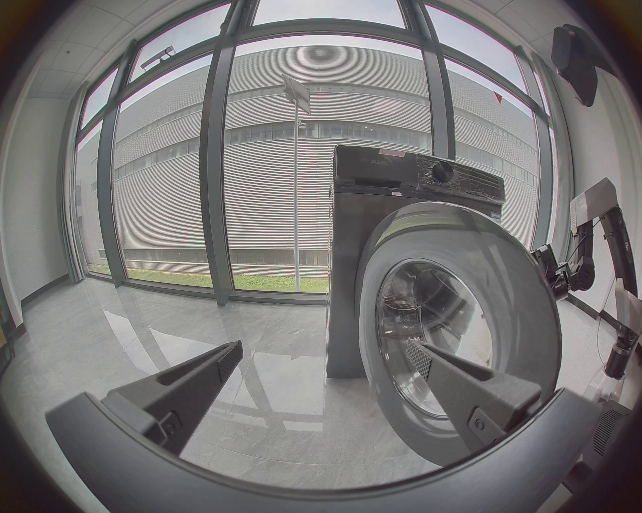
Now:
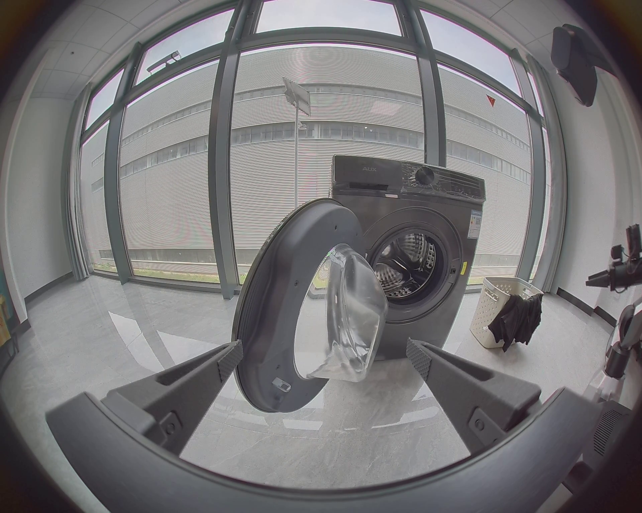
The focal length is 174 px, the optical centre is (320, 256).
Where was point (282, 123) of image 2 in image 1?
[282, 122]
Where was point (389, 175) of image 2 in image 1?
[402, 170]
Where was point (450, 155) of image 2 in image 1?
[456, 155]
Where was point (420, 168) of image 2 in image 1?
[437, 163]
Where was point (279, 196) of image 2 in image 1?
[277, 196]
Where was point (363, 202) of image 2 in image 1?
[372, 202]
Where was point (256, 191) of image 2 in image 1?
[252, 190]
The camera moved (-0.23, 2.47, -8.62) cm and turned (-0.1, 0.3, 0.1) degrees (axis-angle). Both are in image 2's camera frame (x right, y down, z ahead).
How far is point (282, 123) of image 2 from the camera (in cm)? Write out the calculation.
In image 1: (282, 122)
Lens distortion: too large to triangulate
Depth ≈ 100.2 cm
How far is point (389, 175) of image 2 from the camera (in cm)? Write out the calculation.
In image 1: (402, 170)
Lens distortion: too large to triangulate
Depth ≈ 47.9 cm
